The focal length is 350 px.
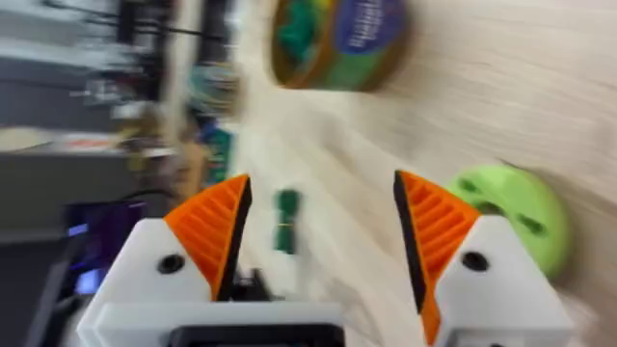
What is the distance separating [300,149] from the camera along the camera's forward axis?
0.548 m

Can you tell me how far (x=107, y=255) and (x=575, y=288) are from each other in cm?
241.8

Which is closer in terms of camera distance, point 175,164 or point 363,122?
point 363,122

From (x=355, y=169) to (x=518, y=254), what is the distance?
0.271 metres

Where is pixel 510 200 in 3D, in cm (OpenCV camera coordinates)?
(13.1, 2.1, 23.3)

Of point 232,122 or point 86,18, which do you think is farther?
point 86,18

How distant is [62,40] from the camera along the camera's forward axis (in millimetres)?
3846

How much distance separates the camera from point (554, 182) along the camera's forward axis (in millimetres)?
229

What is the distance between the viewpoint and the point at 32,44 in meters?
3.764

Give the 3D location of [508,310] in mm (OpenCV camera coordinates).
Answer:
(72, 52, 129)

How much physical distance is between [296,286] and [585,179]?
404 mm

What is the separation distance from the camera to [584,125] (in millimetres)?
216

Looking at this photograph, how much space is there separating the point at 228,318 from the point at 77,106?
4954 mm

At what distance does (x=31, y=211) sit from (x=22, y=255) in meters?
1.187

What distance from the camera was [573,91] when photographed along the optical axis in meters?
0.223

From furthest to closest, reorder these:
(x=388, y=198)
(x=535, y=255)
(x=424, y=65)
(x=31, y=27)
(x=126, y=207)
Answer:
1. (x=31, y=27)
2. (x=126, y=207)
3. (x=388, y=198)
4. (x=424, y=65)
5. (x=535, y=255)

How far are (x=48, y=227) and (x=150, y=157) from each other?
5.912ft

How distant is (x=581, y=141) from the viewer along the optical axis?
21.7cm

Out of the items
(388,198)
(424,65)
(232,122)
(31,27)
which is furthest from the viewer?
(31,27)

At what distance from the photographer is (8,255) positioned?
283.1 cm

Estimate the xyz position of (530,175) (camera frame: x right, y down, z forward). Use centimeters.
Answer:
(14.3, 0.5, 23.0)

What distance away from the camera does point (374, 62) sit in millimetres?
347
